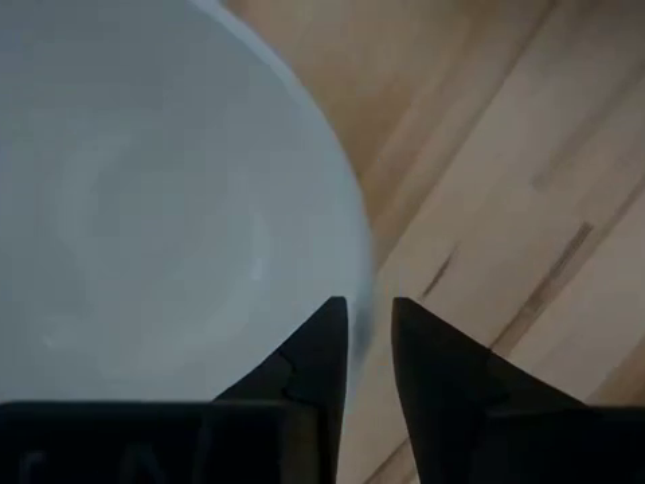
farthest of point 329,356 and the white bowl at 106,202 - The white bowl at 106,202
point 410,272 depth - 17.7 cm
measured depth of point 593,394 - 18.8 cm
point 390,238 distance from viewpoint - 17.4 cm
